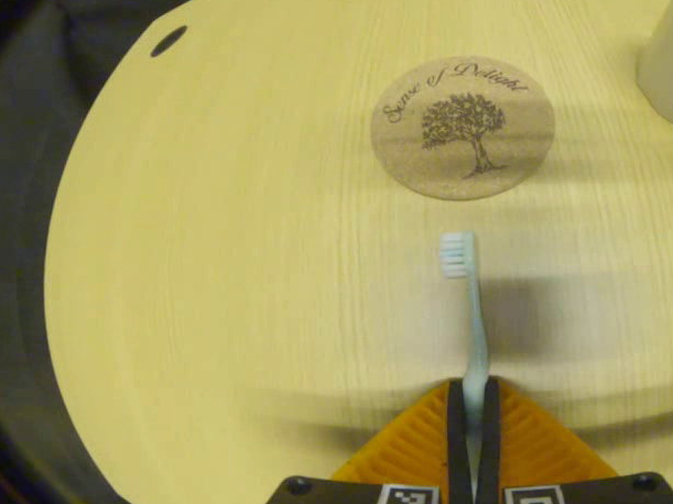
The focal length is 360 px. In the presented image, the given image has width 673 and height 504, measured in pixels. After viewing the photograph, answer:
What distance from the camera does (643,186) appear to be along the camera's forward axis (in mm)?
116

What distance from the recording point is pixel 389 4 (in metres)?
0.19

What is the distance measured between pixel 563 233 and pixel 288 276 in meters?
0.14

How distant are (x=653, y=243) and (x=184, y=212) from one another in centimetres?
27.3

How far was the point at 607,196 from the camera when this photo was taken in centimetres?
12.4

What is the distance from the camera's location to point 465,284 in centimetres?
14.8

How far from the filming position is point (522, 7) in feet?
0.50

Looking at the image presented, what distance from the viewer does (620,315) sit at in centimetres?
11.5

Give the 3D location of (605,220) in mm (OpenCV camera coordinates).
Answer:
(120, -17, 123)

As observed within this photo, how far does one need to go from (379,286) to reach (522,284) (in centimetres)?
6.6

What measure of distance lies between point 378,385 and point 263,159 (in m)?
0.15

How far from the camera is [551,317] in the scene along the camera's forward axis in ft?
0.42

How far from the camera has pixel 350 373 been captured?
16.4 centimetres

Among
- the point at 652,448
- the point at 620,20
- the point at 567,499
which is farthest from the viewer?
the point at 620,20

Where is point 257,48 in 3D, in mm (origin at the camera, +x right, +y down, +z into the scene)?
(-80, -170, 227)

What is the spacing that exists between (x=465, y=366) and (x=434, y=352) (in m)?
0.02

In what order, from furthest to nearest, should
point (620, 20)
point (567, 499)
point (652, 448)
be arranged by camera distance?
point (620, 20), point (652, 448), point (567, 499)

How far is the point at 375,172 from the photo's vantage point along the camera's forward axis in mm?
172

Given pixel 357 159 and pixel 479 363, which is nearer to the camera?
pixel 479 363

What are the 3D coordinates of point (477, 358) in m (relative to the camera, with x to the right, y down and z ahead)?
(0.059, 0.055, 0.140)

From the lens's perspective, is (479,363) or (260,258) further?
(260,258)

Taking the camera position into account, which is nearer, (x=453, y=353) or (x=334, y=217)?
(x=453, y=353)

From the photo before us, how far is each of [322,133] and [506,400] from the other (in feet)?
0.58
